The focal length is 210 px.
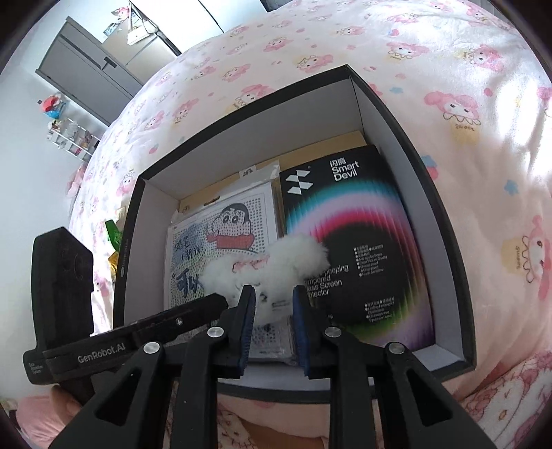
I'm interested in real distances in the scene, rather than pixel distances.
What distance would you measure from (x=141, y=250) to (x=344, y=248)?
23.5 centimetres

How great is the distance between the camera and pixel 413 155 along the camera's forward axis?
3.58 inches

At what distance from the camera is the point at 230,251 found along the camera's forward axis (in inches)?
8.05

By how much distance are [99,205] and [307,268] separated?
66.7cm

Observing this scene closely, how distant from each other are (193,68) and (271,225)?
0.76 metres

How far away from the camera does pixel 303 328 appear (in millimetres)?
81

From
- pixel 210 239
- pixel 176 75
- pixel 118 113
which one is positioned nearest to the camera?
pixel 210 239

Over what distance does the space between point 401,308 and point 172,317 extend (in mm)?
152

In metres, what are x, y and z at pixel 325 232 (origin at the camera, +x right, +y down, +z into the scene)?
(0.042, -0.002, 0.167)

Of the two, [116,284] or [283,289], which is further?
[116,284]

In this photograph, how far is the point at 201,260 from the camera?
0.22 metres

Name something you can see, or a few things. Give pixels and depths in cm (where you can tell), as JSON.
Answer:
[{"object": "pink bow", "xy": [273, 266], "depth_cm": 14.9}, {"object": "grey cabinet", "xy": [86, 76]}, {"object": "pink cartoon-print bedsheet", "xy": [311, 52]}, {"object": "cartoon bead-art pack", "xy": [221, 238], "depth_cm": 21.6}]

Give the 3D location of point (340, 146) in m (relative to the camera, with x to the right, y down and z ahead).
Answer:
(0.075, -0.098, 0.213)

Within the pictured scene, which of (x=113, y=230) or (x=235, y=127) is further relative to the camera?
(x=113, y=230)

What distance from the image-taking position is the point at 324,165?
187 mm

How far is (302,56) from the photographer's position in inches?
13.30

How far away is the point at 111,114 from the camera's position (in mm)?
1779

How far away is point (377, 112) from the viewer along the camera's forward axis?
0.13 meters
